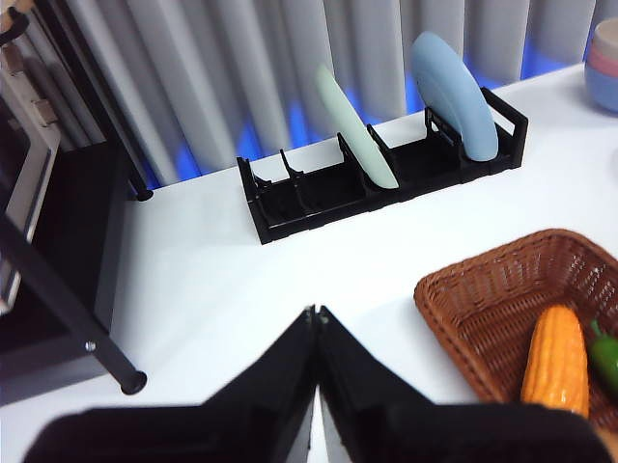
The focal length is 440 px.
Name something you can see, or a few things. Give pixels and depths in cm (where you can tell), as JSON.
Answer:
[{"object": "cucumber", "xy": [605, 354]}, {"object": "basket", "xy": [502, 288], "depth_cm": 48.1}, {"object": "corn", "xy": [556, 360], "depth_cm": 37.9}]

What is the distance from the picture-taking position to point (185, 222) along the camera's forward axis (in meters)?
0.699

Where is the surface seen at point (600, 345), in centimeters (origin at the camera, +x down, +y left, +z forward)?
(10.4, -26.0, 40.4)

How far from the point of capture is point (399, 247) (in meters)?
0.585

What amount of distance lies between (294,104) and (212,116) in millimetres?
144

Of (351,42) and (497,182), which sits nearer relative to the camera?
(497,182)

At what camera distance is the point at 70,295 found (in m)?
0.397

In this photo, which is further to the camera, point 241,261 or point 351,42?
point 351,42

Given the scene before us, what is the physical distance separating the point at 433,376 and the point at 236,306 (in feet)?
0.823

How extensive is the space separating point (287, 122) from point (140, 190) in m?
0.282

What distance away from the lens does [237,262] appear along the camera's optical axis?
61.3 cm

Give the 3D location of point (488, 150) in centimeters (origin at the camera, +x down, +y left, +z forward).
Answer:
(-11.1, -23.3, 59.8)

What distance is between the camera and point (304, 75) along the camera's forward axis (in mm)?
732

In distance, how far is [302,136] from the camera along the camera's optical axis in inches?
32.21

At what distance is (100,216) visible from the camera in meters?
0.554

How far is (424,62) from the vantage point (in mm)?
577

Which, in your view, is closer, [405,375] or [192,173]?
[405,375]

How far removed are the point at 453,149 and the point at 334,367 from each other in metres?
0.617
